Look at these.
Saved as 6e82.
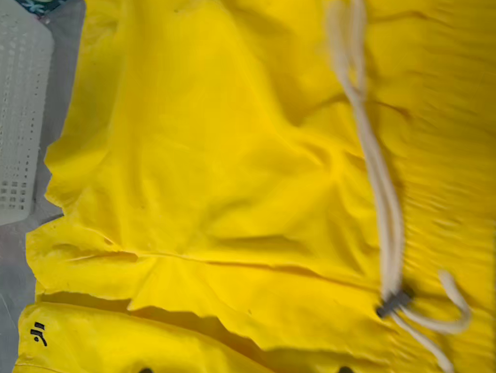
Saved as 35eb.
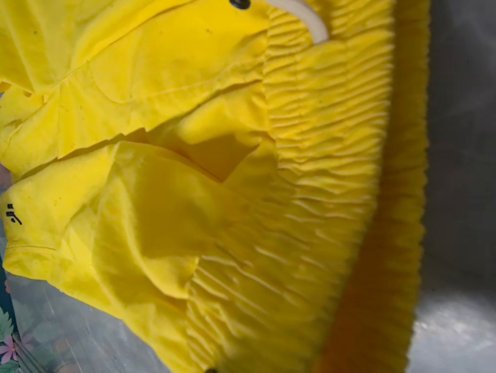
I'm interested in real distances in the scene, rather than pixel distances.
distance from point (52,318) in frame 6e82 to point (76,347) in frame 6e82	52 mm
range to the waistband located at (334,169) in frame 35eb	90 mm
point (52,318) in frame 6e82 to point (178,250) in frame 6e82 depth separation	93 mm
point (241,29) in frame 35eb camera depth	128 mm
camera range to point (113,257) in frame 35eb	168 mm
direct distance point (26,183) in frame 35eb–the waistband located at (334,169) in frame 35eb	357 mm
